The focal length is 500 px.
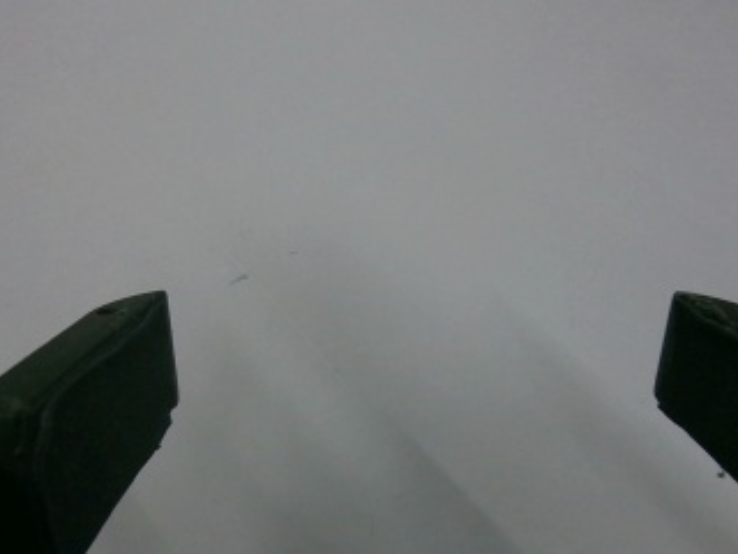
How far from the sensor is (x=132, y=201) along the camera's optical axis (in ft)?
0.550

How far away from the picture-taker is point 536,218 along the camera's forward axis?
0.190m

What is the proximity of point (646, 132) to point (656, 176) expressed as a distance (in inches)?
1.17

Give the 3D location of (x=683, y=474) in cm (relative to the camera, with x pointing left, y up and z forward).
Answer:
(-9.0, -5.6, 14.1)

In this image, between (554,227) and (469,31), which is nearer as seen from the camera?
(554,227)

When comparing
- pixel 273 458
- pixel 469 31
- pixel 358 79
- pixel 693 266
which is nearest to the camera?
pixel 273 458

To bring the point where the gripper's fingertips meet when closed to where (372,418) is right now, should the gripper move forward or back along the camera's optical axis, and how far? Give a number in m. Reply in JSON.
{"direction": "forward", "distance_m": 0.026}

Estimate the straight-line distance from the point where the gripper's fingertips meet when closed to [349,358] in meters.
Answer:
0.042

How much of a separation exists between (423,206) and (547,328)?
0.202 ft

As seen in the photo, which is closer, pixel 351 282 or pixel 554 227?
pixel 351 282

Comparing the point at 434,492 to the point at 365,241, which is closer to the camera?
the point at 434,492

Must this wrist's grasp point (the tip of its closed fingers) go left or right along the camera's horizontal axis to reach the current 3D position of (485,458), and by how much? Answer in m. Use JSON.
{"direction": "right", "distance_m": 0.022}

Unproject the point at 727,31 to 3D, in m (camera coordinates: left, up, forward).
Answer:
(-0.217, 0.149, 0.299)

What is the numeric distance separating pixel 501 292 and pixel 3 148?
7.01 inches

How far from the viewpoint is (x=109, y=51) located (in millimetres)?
209

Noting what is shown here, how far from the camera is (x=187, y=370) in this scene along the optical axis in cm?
13.9

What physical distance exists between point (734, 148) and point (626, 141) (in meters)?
0.057

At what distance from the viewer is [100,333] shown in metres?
0.072

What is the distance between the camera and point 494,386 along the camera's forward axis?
0.149 meters

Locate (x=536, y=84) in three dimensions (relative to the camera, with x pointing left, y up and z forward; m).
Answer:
(-0.080, 0.093, 0.239)

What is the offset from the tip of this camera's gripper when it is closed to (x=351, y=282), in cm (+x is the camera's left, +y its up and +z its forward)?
(1.5, 0.5, 5.0)

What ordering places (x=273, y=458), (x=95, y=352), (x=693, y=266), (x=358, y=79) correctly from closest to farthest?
(x=95, y=352), (x=273, y=458), (x=693, y=266), (x=358, y=79)

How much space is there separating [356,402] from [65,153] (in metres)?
0.134

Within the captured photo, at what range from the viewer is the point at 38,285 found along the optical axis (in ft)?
0.480

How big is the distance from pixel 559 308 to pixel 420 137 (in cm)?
8.9

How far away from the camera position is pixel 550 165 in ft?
0.683

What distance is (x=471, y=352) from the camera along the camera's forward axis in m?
0.154
